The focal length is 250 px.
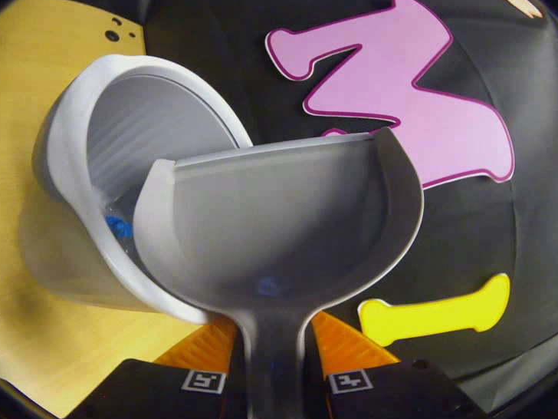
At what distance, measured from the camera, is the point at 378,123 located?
11.82 inches

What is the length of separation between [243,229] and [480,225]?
0.343 metres

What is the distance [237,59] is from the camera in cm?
34.8

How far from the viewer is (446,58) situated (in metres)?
0.225

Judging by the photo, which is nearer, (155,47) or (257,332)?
(257,332)

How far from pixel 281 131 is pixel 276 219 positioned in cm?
22.8

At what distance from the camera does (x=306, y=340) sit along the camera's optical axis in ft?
0.332

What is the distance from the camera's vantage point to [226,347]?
0.306 ft

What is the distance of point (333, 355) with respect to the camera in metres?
0.085

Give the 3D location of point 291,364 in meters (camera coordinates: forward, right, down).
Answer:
(0.088, 0.006, 0.078)

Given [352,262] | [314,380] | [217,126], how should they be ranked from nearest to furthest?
[314,380] → [352,262] → [217,126]

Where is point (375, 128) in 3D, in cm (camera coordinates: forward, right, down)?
(30.4, 13.4, -12.5)

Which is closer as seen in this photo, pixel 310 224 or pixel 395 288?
pixel 310 224

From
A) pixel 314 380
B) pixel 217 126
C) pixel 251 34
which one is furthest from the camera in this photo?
pixel 251 34

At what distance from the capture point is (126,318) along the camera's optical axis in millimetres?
257

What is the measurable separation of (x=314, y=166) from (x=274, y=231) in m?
0.063

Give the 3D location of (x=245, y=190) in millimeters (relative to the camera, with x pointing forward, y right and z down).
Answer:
(188, -26, -16)

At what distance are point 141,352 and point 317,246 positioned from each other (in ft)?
1.002

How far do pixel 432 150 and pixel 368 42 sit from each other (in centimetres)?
20.1

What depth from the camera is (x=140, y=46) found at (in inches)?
16.00

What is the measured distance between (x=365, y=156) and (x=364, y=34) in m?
0.262

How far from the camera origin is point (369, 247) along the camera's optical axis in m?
0.160

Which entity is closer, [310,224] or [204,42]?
[310,224]
